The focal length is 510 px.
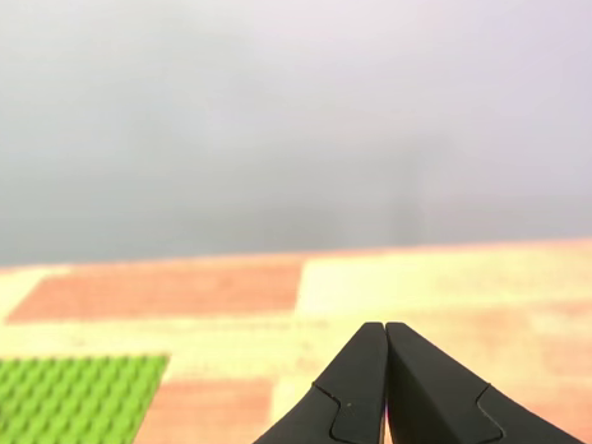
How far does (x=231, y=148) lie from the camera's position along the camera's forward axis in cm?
104.8

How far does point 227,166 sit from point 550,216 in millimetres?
683

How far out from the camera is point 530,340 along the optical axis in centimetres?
37.3

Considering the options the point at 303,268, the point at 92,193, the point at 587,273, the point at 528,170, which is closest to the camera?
the point at 587,273

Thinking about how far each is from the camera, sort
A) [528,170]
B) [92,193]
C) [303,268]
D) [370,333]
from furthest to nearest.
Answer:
[92,193] > [528,170] > [303,268] > [370,333]

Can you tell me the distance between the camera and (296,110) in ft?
3.24

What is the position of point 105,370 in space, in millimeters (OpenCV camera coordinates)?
(-155, 121, 417)

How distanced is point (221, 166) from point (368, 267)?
25.31 inches

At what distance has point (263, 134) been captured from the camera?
1023mm

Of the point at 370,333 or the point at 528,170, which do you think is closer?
the point at 370,333

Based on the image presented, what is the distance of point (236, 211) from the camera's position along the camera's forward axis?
3.686 ft

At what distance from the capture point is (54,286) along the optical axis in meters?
0.55

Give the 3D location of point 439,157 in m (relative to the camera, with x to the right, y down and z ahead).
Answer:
(0.286, -0.128, 0.992)

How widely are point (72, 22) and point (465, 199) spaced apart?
816mm

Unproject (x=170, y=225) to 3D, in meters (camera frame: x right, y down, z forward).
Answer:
(-0.280, 0.009, 1.163)

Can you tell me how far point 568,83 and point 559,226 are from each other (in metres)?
0.30

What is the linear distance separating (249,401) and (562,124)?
0.83 m

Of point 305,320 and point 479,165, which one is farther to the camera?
point 479,165

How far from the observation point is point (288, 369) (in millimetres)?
389

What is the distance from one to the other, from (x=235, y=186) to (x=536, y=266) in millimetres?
742

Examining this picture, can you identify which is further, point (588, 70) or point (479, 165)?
point (479, 165)

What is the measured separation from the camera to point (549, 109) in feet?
2.98

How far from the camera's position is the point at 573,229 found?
1.02 m
